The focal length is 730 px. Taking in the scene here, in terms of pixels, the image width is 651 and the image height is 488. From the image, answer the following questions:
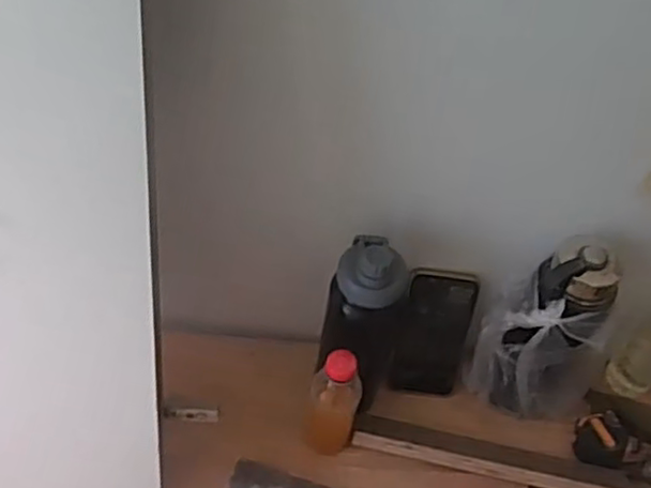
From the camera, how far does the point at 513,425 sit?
86.1 cm

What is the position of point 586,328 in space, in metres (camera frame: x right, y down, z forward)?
(0.262, 0.084, 0.722)

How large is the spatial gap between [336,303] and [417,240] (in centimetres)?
13.4

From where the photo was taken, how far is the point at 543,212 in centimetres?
76.5

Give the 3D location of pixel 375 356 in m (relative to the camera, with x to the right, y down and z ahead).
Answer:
(0.054, 0.122, 0.785)

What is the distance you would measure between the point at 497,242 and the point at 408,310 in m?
0.129

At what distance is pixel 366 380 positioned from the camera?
81.1 centimetres

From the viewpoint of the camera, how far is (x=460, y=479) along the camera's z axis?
2.621 feet

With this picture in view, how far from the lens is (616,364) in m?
0.905

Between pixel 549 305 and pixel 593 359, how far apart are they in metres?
0.155

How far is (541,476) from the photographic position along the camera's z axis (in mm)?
812

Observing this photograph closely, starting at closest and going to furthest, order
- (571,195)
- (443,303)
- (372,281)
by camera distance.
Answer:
(372,281), (571,195), (443,303)

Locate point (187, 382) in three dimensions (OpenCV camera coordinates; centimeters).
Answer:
(-16.9, 17.1, 89.7)

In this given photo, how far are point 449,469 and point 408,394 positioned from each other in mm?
108

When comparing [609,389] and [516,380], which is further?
[609,389]

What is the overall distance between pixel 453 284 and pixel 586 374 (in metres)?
0.190

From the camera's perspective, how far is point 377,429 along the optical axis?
849mm

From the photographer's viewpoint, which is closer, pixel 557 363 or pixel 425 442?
pixel 557 363

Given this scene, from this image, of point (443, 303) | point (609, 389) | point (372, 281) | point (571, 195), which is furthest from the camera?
point (609, 389)

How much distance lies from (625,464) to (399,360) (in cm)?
28.4

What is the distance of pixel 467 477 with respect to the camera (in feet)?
2.628

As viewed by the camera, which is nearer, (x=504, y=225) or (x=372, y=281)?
(x=372, y=281)

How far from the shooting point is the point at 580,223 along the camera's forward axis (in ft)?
2.453
